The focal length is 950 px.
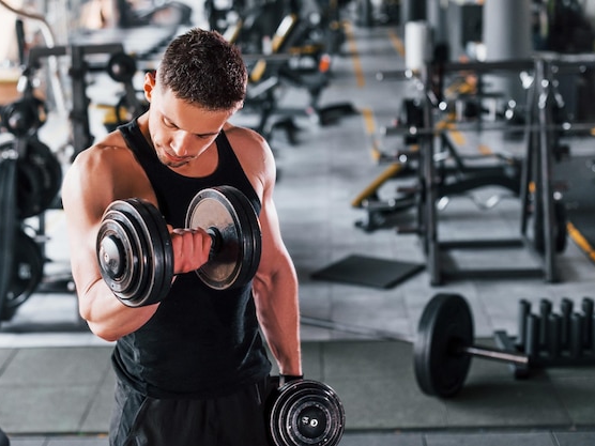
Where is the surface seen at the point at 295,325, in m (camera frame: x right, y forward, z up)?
(0.00, 1.94, -0.21)

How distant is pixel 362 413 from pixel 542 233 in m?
2.09

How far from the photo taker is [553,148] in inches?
205

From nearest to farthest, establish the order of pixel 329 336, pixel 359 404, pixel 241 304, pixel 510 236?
pixel 241 304, pixel 359 404, pixel 329 336, pixel 510 236

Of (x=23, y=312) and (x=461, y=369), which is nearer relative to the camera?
(x=461, y=369)

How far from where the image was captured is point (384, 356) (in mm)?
3932

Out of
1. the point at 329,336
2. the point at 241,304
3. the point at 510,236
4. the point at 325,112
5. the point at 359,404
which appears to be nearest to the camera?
the point at 241,304

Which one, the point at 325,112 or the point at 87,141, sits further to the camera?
the point at 325,112

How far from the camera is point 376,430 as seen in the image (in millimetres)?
3290

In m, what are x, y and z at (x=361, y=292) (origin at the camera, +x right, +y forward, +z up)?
(0.32, 4.75, -0.35)

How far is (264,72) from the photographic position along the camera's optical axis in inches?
326

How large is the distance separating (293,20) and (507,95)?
217 centimetres

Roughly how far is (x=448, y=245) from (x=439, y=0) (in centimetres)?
842

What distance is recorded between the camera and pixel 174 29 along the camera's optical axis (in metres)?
11.8

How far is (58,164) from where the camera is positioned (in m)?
4.38

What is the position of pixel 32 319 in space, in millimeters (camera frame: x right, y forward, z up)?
(-1246, 4471, -453)

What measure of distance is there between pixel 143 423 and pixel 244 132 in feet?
1.89

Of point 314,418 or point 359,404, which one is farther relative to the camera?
point 359,404

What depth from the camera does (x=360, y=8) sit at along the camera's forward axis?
18.1 m

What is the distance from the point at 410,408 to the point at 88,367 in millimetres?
1341

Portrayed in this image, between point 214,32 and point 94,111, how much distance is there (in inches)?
338

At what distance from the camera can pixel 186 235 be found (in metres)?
1.47

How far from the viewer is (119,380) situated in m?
1.82
